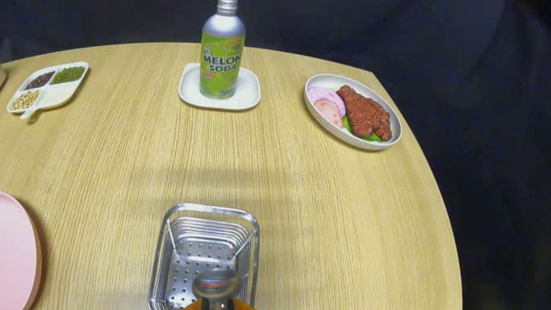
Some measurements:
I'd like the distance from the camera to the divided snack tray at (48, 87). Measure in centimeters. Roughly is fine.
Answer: Around 35 cm.
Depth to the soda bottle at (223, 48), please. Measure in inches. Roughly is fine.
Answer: Around 13 in.
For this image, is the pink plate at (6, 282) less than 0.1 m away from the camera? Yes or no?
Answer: No.
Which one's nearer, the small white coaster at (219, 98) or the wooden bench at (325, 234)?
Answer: The wooden bench.
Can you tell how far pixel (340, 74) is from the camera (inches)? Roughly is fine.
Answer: Around 24 in.
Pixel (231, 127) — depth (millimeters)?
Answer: Around 392 mm.
